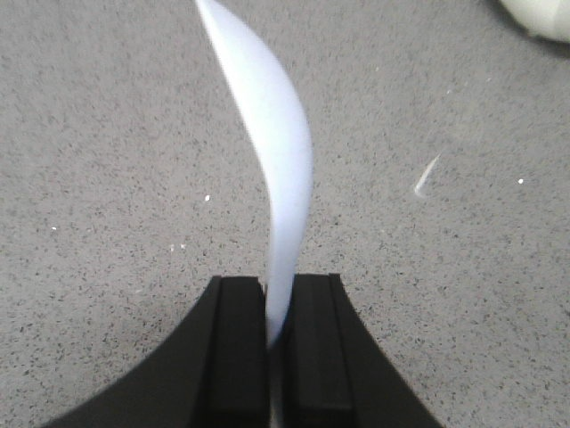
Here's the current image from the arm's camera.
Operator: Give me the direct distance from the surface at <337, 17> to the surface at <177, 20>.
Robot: Roughly 17.5 cm.
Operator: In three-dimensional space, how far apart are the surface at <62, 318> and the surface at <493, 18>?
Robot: Roughly 53.2 cm.
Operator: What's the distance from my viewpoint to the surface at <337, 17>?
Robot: Roughly 49.1 cm.
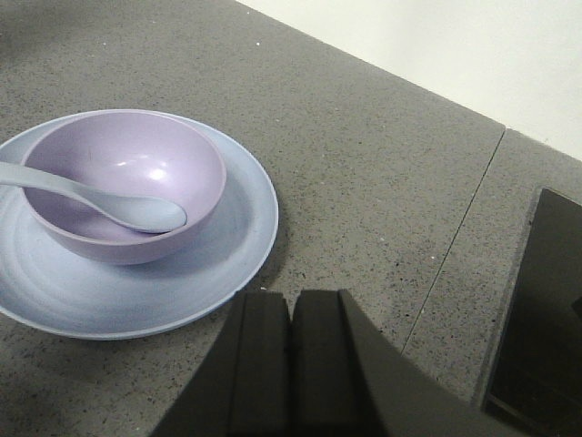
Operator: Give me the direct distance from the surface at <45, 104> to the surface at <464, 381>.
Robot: Roughly 44.0 cm.
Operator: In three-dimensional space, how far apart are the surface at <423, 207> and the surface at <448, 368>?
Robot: Roughly 16.6 cm.
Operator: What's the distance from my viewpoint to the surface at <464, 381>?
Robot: Roughly 32.2 cm.
